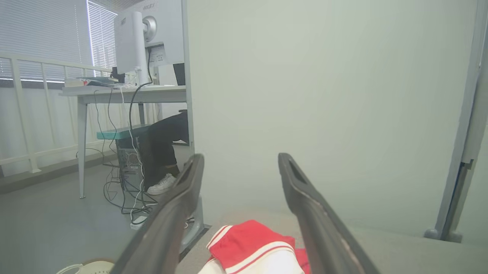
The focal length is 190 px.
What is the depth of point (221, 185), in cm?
88.8
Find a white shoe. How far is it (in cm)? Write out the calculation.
Position in the image: (161, 184)
Edges: (151, 194), (174, 177)
Apparent size = sqrt((174 - 151)^2 + (194 - 177)^2) = 29 px
Physical size: about 22.4 cm
Distance = focal length * physical size / apparent size = 190 * 22.4 / 29 = 146.8 cm
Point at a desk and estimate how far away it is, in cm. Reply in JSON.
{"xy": [114, 93], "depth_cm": 105.8}
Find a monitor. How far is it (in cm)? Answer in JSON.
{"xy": [132, 41], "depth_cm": 106.6}
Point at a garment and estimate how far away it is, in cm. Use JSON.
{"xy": [248, 243], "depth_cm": 31.2}
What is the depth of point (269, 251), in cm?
29.0
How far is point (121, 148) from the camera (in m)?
1.400
